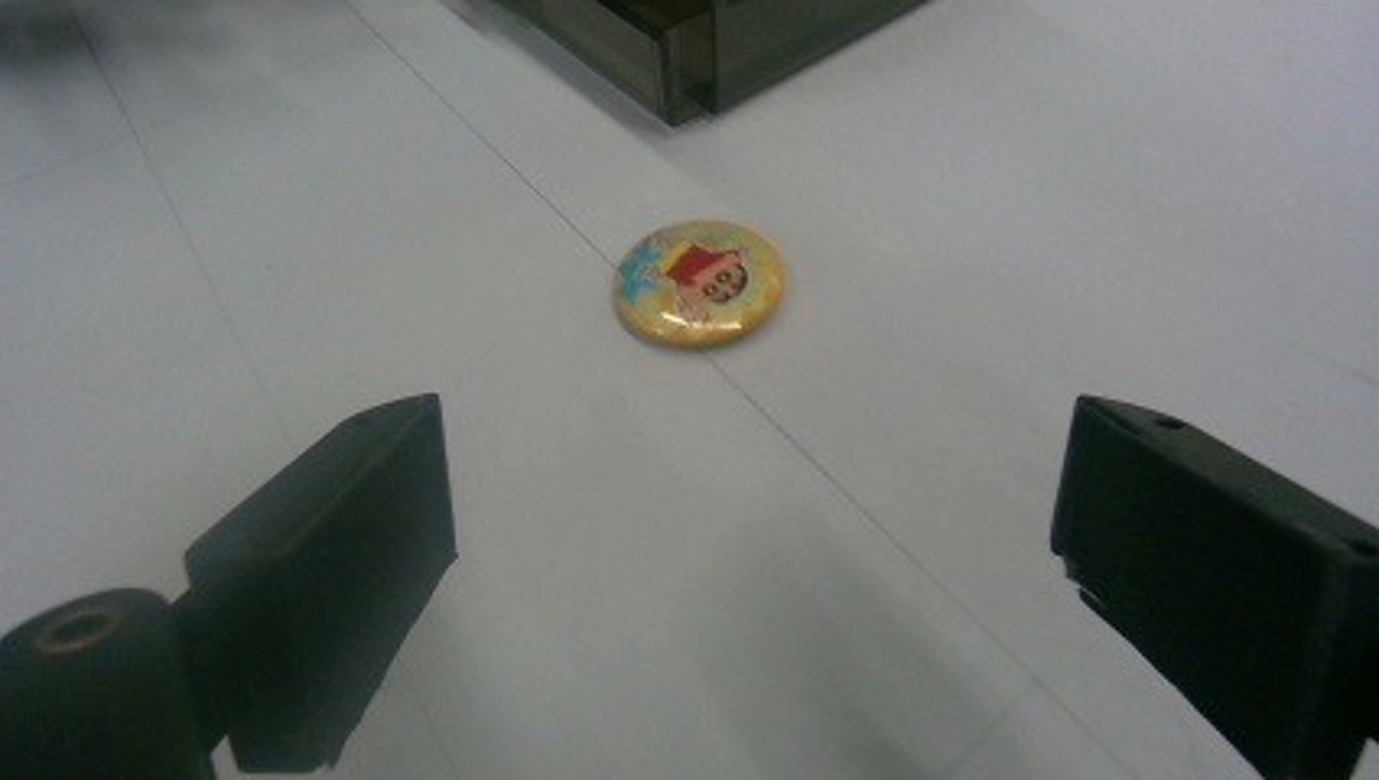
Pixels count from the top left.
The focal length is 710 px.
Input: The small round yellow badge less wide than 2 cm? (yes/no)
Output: No.
